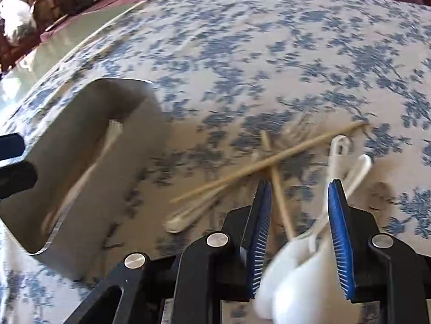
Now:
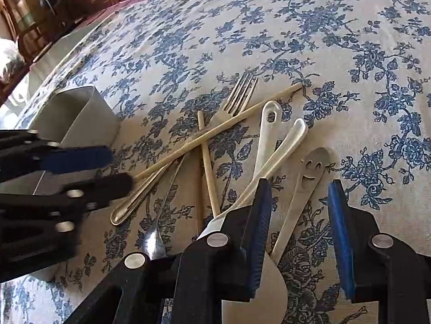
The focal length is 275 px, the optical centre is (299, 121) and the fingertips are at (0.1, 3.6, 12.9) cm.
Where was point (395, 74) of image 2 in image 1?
out of view
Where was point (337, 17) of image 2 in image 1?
[386, 60]
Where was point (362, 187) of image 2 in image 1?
[415, 220]
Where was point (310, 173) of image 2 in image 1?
[374, 203]
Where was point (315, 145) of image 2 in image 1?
[377, 180]
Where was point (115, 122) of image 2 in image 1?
[165, 123]
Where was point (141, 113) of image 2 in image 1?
[193, 119]
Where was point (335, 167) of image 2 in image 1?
[394, 201]
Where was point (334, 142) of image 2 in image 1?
[392, 179]
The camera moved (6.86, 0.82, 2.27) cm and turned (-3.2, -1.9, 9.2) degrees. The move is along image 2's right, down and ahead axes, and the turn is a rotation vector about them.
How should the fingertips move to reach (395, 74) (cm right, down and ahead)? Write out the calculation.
Same point in image 1: out of view, so can't triangulate
Estimated depth ≈ 24.2 cm
Right of the camera ≈ 8.9 cm
Down from the camera ≈ -4.4 cm
Offset = (right, down, depth) − fingertips = (8.9, -4.4, 24.2) − (0.1, 3.6, 12.9) = (8.8, -8.0, 11.3) cm
Between the fingers? no
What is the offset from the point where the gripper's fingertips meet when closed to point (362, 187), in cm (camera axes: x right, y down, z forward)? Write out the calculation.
Same point in image 1: (415, 220)
Lens distortion: too large to triangulate
Estimated depth ≈ 17.2 cm
Right of the camera ≈ 4.1 cm
Down from the camera ≈ 4.3 cm
Offset = (right, down, depth) − fingertips = (4.1, 4.3, 17.2) − (0.1, 3.6, 12.9) = (4.0, 0.7, 4.3) cm
Between the fingers? no
